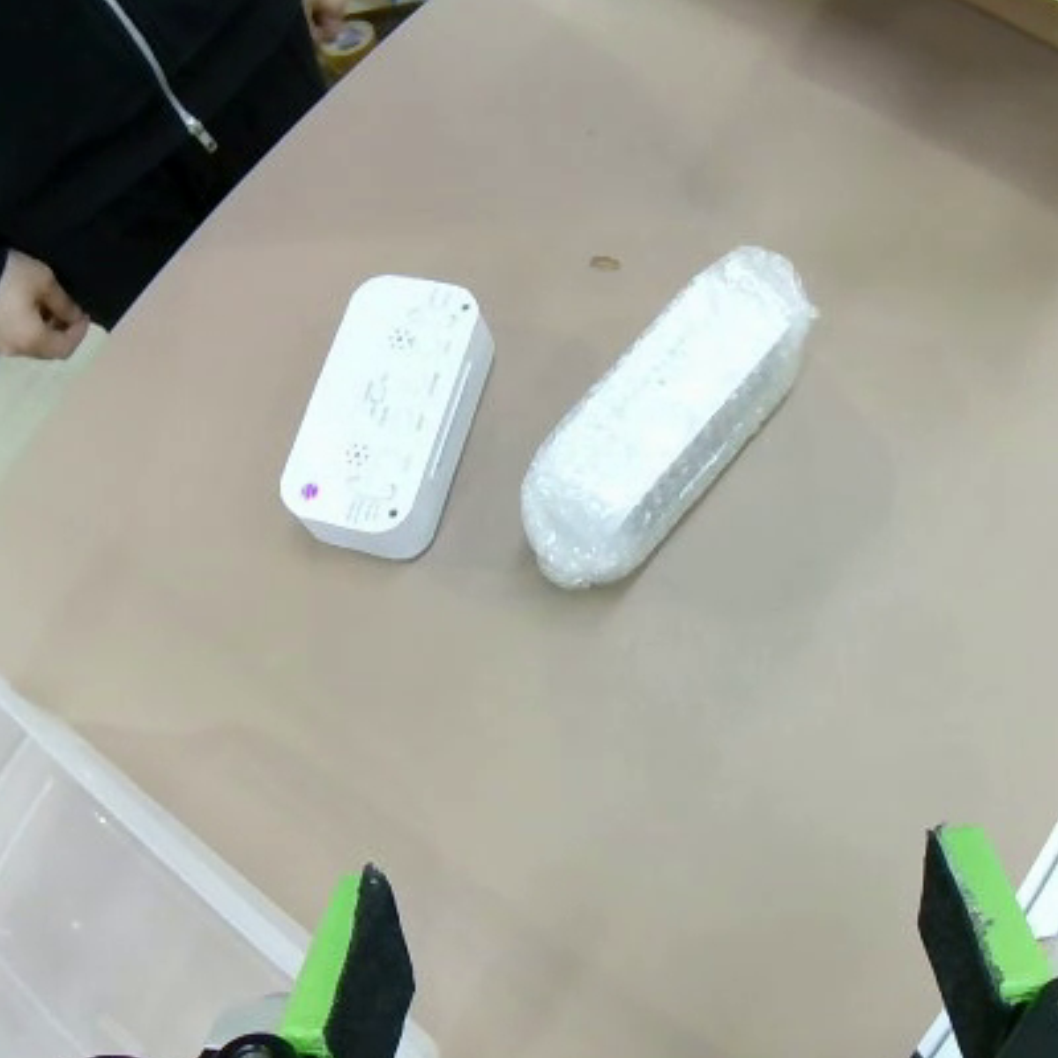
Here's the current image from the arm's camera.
What's the distance between the bare clock at (390, 416) and the wrapped clock at (673, 416)?
Around 14 cm.
Figure out the length of the wrapped clock at (673, 416).
Around 18 cm.
